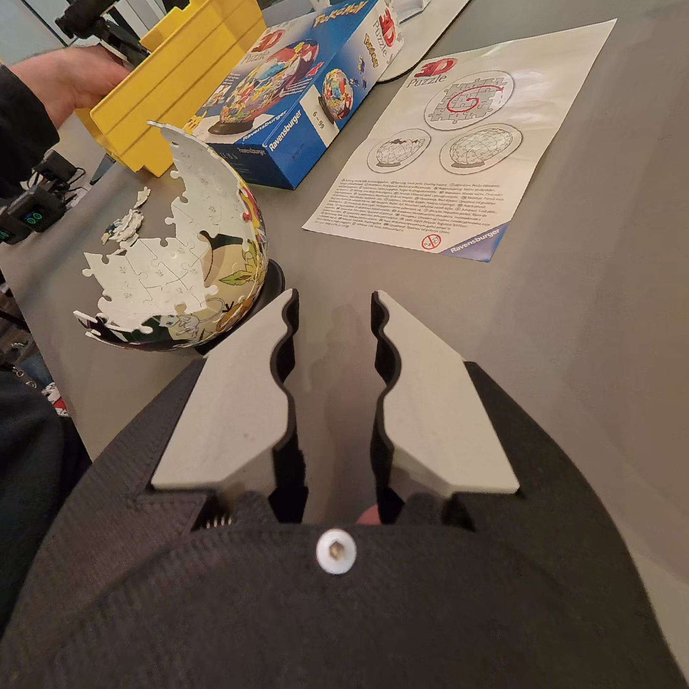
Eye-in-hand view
Q1. What's the depth of the surface at (579, 351) in this frame?
A1. 5.6 inches

Q2. What's the distance from my viewpoint to the surface at (497, 256)?
A2. 7.0 inches

Q3. Estimate depth: the surface at (447, 219).
A3. 8.0 inches

Q4. Let me know the depth of the surface at (553, 164).
A4. 7.4 inches

